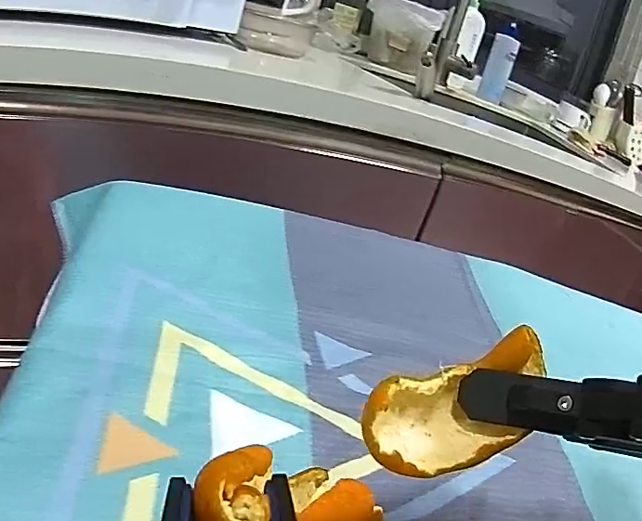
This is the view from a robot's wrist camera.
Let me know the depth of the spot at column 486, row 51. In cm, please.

135.3

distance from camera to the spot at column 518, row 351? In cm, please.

20.4

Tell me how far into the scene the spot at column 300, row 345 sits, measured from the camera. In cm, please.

31.3

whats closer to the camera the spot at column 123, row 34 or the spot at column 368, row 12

spot at column 123, row 34

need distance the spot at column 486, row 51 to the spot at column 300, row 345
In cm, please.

127.2

